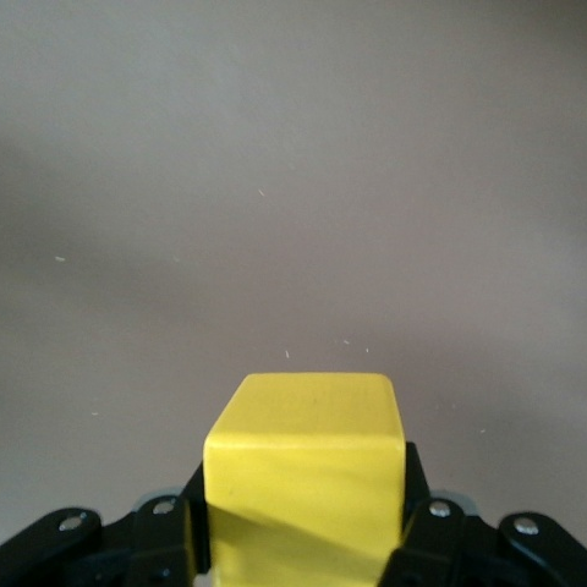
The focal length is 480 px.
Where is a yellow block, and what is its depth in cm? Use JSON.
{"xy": [306, 446], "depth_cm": 11.6}
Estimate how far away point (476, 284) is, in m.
0.41
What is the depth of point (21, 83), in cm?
39.0
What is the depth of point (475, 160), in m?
0.39
